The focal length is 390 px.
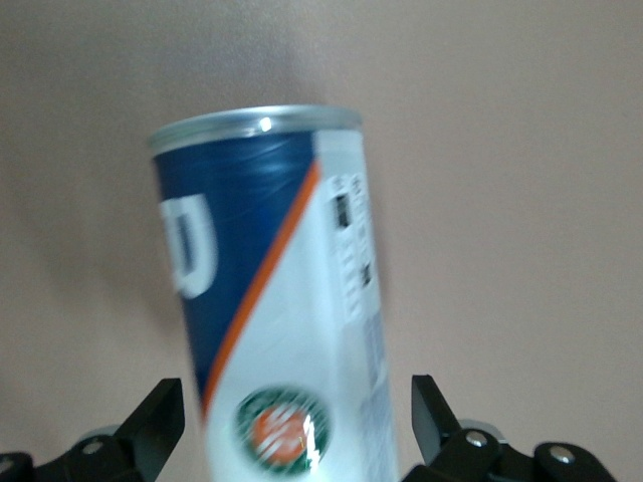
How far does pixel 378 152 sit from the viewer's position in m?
0.181

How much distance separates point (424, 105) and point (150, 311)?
156mm

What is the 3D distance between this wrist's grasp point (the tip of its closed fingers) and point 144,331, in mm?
72

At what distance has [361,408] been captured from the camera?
126 mm

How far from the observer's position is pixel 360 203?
0.430 feet

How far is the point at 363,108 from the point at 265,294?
10.6cm

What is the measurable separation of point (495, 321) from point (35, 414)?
8.65 inches

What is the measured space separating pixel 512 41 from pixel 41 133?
215 millimetres

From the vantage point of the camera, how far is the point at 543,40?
0.621 feet

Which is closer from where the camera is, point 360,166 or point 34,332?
point 360,166

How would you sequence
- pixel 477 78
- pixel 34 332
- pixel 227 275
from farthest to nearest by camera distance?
pixel 477 78 → pixel 34 332 → pixel 227 275

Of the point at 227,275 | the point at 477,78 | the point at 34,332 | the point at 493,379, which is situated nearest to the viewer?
the point at 227,275

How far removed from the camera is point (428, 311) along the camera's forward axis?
7.65 inches

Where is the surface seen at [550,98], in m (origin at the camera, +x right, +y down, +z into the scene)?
(0.113, -0.072, 0.193)

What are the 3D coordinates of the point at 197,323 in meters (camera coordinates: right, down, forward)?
(-0.039, 0.025, 0.120)

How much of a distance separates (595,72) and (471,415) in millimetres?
188

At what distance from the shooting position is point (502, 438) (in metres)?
0.210

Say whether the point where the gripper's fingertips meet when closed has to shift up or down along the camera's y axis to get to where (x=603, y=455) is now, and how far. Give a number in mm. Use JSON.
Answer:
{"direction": "down", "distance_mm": 63}

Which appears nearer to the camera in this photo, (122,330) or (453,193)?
(122,330)

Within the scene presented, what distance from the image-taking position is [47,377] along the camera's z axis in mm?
166

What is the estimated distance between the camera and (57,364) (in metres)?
0.166

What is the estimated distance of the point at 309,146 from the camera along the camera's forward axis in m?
0.114

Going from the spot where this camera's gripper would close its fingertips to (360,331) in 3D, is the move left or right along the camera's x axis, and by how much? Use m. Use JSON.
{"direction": "right", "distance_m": 0.023}

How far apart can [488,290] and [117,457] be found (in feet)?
0.568

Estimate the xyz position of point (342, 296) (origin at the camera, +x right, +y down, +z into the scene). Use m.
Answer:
(0.006, 0.017, 0.122)

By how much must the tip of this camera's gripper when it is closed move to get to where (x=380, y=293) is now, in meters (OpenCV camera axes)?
(0.038, -0.035, 0.023)

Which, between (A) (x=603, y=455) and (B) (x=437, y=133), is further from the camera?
(A) (x=603, y=455)
